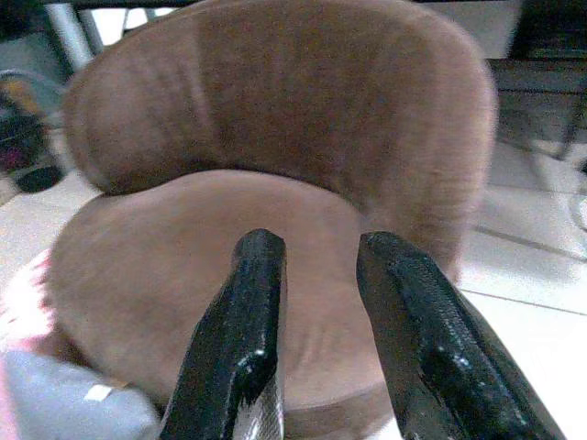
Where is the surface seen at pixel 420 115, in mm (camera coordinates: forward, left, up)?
(536, -183, 149)

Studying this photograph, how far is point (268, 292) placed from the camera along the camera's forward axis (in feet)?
0.222

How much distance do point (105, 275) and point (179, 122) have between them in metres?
0.373

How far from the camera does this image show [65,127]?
2.482 ft

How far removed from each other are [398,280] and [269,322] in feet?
0.087

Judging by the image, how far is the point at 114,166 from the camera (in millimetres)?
791

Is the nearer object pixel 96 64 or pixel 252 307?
pixel 252 307

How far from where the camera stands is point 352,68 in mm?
661

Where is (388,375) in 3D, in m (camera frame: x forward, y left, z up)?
(0.082, -0.021, -0.035)

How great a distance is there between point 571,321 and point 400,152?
2.521 ft

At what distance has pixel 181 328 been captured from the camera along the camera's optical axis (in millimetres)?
551

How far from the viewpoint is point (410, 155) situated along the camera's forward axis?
1.750 ft

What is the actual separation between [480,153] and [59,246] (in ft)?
2.512

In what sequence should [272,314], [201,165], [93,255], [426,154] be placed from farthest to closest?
[201,165], [93,255], [426,154], [272,314]

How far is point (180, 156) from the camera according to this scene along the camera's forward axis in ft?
2.821

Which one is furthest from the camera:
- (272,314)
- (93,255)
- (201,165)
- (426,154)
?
(201,165)

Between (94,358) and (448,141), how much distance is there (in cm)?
61.7

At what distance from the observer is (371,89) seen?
632 millimetres

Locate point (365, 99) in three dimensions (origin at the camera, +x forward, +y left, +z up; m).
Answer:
(0.644, -0.123, 0.206)

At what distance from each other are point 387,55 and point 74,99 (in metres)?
0.615

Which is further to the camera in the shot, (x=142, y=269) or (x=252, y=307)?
(x=142, y=269)

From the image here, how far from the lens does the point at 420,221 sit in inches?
19.57

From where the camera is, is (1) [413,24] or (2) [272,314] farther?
(1) [413,24]
